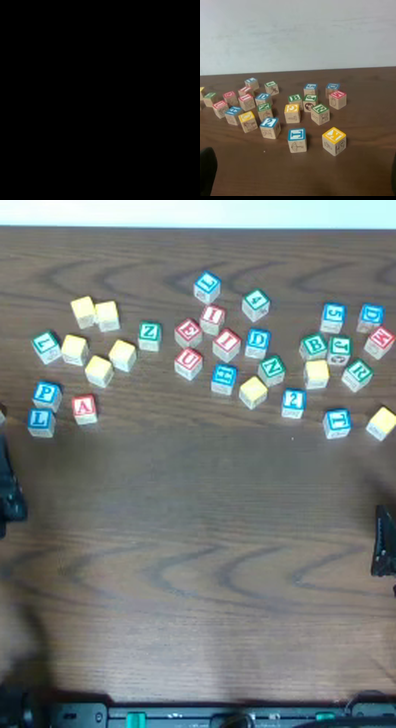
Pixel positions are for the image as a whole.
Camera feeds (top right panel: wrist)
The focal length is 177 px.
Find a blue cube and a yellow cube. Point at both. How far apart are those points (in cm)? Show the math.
Blue cube: pixel (297, 139), depth ≈ 29.8 cm
Yellow cube: pixel (334, 141), depth ≈ 28.6 cm
Gap across the image ≈ 6.1 cm
Depth gap = 29.8 - 28.6 = 1.2 cm
Total distance = √(gap across the image² + depth gap²) = √(6.1² + 1.2²) = 6.2 cm
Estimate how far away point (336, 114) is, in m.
0.393
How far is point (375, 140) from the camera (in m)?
0.316
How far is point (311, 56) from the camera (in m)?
0.603
